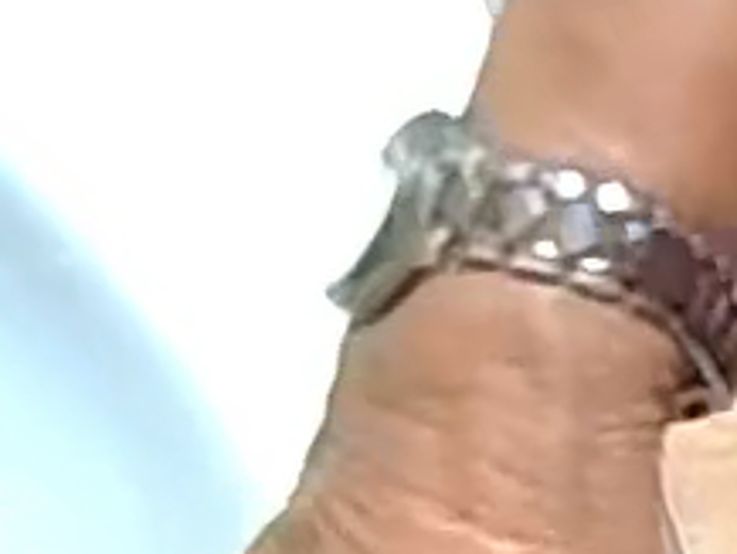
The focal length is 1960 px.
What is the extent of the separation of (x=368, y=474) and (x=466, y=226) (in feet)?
0.101

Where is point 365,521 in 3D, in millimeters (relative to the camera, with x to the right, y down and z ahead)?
(0, 28, 226)

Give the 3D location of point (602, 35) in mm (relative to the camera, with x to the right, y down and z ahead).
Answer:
(27, -28, 228)

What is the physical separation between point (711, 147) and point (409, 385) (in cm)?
4.5

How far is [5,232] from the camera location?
408mm

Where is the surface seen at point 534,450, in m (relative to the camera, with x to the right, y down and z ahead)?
(0.018, 0.019, 0.218)

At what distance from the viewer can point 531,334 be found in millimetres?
219

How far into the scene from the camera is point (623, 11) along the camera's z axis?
229 mm

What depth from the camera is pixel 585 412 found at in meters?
0.219

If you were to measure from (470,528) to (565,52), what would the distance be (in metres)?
0.057

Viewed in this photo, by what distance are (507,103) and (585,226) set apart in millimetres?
21

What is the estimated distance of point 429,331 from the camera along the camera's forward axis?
224mm

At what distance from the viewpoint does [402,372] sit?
8.90 inches

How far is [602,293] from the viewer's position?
0.722 ft

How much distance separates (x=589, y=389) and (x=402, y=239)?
0.029 meters

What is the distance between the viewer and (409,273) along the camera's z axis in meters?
0.228

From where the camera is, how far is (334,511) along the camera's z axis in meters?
0.230
